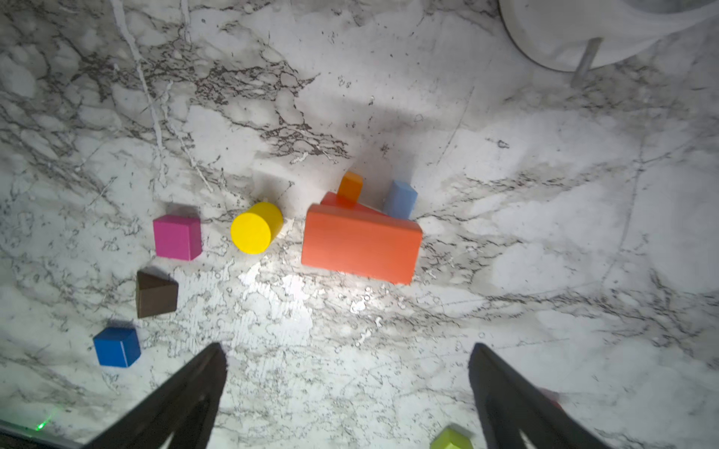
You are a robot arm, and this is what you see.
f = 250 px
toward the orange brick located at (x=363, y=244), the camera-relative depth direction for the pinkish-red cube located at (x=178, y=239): closer
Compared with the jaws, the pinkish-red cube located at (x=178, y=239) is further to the left in the image.
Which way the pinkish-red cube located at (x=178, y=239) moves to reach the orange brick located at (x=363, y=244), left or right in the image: right.
